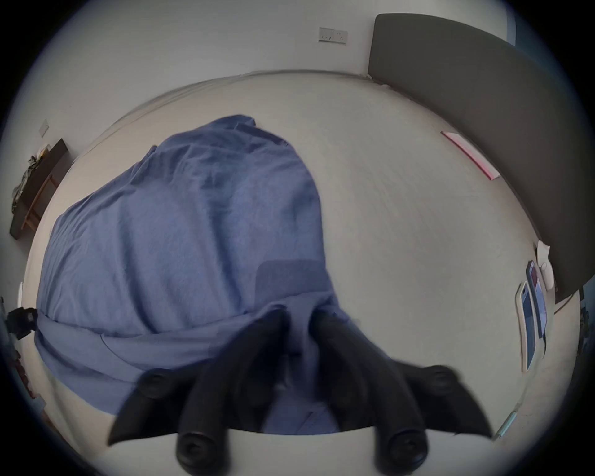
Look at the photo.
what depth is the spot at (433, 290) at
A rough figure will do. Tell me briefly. Around 13 centimeters.
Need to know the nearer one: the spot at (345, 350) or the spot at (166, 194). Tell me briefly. Going with the spot at (345, 350).
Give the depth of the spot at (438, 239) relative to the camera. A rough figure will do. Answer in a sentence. Its depth is about 16 centimeters.
